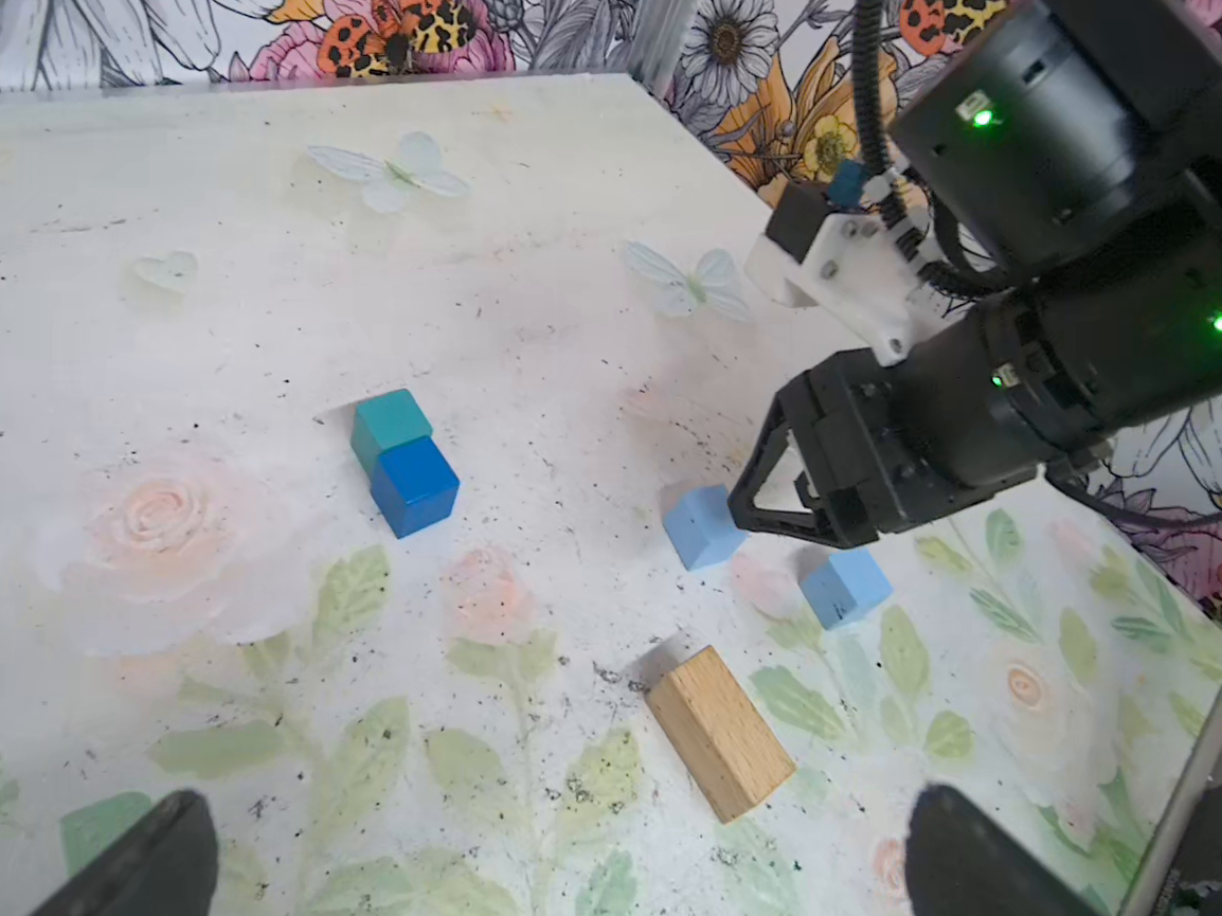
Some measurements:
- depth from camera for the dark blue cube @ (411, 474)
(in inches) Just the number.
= 13
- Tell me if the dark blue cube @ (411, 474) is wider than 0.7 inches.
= Yep
